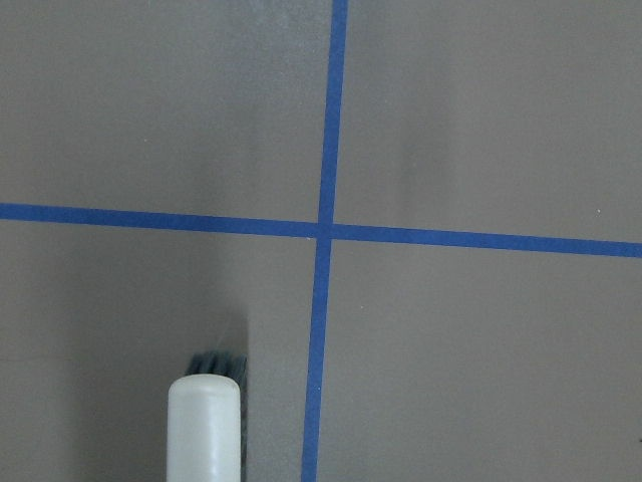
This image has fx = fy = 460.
Would you say point (428, 124) lies more than 500 millimeters from where the camera is?
a) No b) Yes
Answer:
a
Has point (484, 210) got more than 100 millimeters of space between it and the camera?
a) No b) Yes
Answer:
b
Estimate how far from the lens point (110, 141) is.
a) 627 millimeters b) 288 millimeters
Answer:
b
Depth estimate for point (274, 25), please.
a) 161 millimeters b) 48 millimeters c) 294 millimeters d) 88 millimeters
Answer:
c
Depth estimate for point (442, 214), please.
a) 874 millimeters b) 517 millimeters c) 306 millimeters d) 1476 millimeters
Answer:
c
